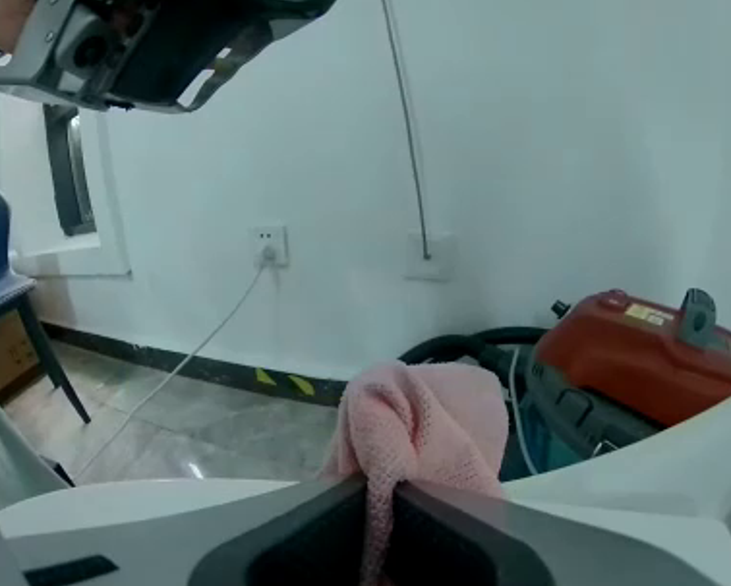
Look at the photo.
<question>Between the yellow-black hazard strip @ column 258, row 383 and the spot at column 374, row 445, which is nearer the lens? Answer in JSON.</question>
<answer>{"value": "spot at column 374, row 445"}</answer>
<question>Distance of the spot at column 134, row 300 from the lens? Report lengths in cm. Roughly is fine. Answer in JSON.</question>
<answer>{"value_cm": 81}</answer>
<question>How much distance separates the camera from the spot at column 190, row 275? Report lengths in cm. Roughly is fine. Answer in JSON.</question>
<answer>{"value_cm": 72}</answer>
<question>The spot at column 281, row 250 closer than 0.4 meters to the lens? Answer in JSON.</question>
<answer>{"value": false}</answer>
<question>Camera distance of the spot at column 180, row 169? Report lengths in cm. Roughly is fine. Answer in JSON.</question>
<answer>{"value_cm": 64}</answer>
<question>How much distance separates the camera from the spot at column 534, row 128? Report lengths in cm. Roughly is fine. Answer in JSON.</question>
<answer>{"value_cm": 46}</answer>
